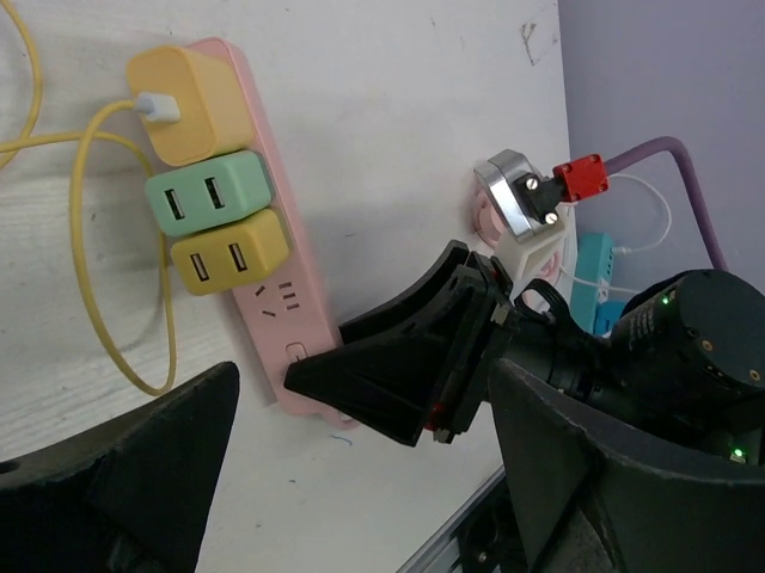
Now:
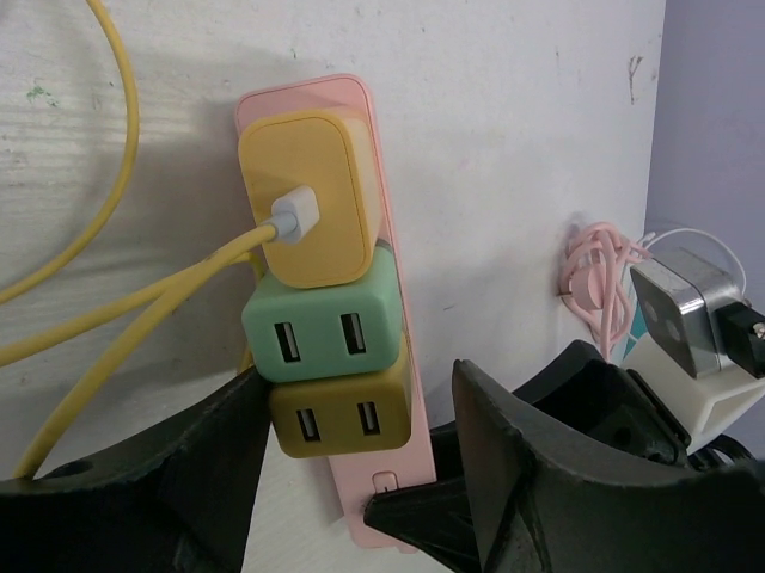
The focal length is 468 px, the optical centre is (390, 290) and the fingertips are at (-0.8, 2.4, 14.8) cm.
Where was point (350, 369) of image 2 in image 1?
[218, 221]
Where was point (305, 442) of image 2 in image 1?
[200, 281]
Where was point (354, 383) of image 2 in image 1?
[223, 231]
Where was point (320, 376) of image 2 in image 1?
[201, 228]
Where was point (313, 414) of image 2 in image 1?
[201, 257]
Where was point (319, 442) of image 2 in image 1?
[209, 280]
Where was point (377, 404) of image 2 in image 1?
[240, 244]
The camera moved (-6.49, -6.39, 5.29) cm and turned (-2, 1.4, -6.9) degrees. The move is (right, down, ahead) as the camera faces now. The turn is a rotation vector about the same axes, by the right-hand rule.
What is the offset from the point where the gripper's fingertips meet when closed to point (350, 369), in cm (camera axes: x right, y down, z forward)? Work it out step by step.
Match in image 1: (218, 221)
Lens distortion: small
With the camera's turn undone = (218, 221) rotated by (2, -1.4, 6.9) degrees = (214, 182)
Parallax in y = 182 - 369 = -187 px
Pixels from centre = 182 - 290 = -108 px
Depth = (focal length * move down - pixels from centre * move ahead) / parallax = (468 * (-6.39) - (-108) * 5.29) / (-187) = (-2990.52 - (-571.32)) / (-187) = -2419.2 / (-187) = 12.9 cm
Right of the camera = (x - centre x) * depth / focal length = (350 - 390) * 12.9 / 468 = -1.1 cm
Down from the camera = (y - centre y) * depth / focal length = (369 - 290) * 12.9 / 468 = 2.2 cm
Offset = (right, down, depth) - fingertips = (-1.1, 2.2, 12.9) - (-0.8, 2.4, 14.8) = (-0.3, -0.2, -1.9) cm
Between the fingers? maybe
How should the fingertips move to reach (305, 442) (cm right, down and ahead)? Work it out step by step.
Match in image 1: (200, 281)
Lens distortion: small
With the camera's turn undone = (200, 281) rotated by (2, -1.4, 6.9) degrees = (190, 241)
Parallax in y = 241 - 442 = -201 px
Pixels from centre = 241 - 290 = -49 px
Depth = (focal length * move down - pixels from centre * move ahead) / parallax = (468 * (-6.39) - (-49) * 5.29) / (-201) = (-2990.52 - (-259.21)) / (-201) = -2731.31 / (-201) = 13.6 cm
Right of the camera = (x - centre x) * depth / focal length = (305 - 390) * 13.6 / 468 = -2.5 cm
Down from the camera = (y - centre y) * depth / focal length = (442 - 290) * 13.6 / 468 = 4.4 cm
Offset = (right, down, depth) - fingertips = (-2.5, 4.4, 13.6) - (-0.8, 2.4, 14.8) = (-1.7, 2.0, -1.2) cm
Between the fingers? yes
